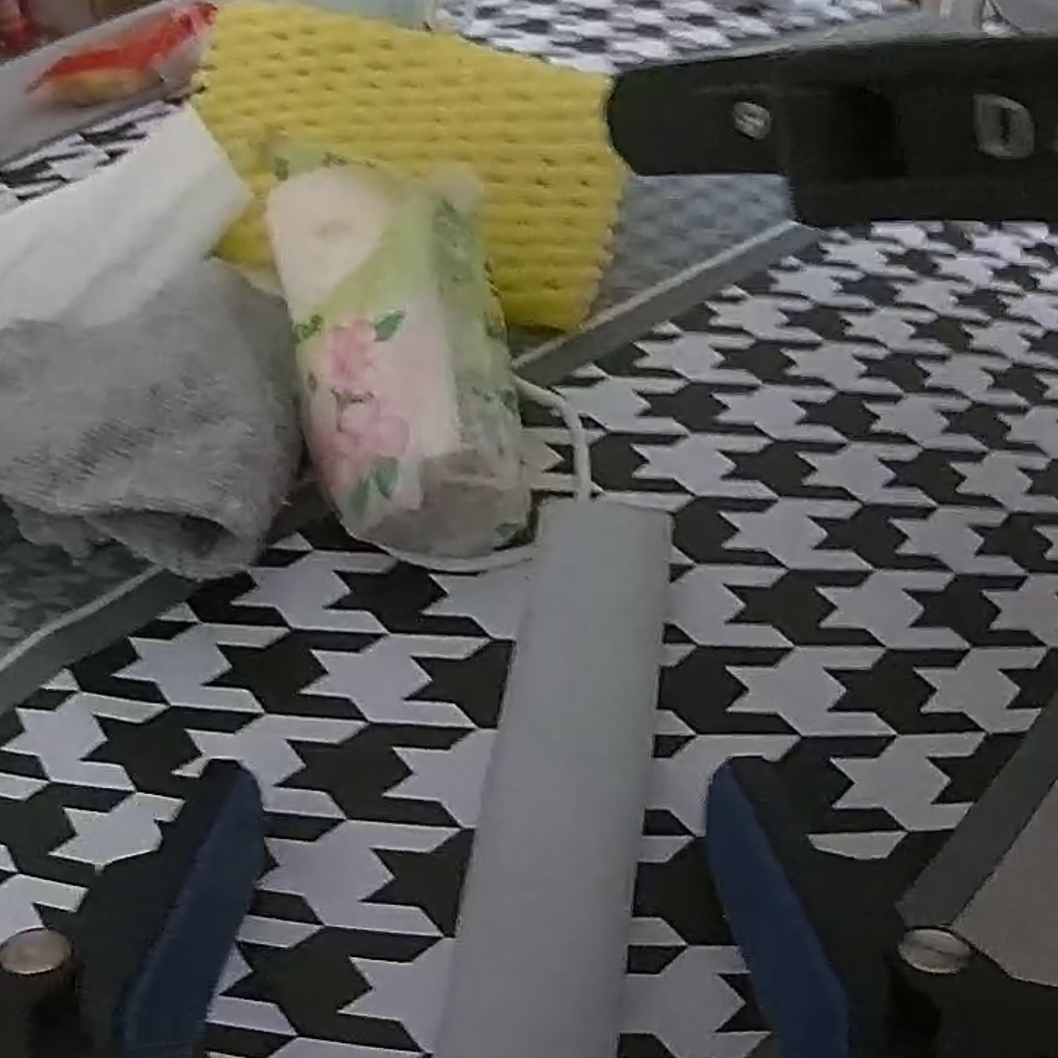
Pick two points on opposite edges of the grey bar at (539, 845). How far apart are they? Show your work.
Physical size ≈ 2.2 cm
Opposite edges: (475, 833), (636, 865)
Size in the image = √((636 − 475)² + (865 − 833)²) = 164 px
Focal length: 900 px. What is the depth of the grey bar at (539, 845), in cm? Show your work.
Distance = focal length × physical size / size in the image = 900 × 2.2 / 164 = 12.1 cm
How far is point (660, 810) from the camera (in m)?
0.13
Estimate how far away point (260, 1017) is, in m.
0.11
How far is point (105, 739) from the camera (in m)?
0.14
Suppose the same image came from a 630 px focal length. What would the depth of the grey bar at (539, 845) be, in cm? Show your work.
Distance = focal length × physical size / size in the image = 630 × 2.2 / 164 = 8.5 cm
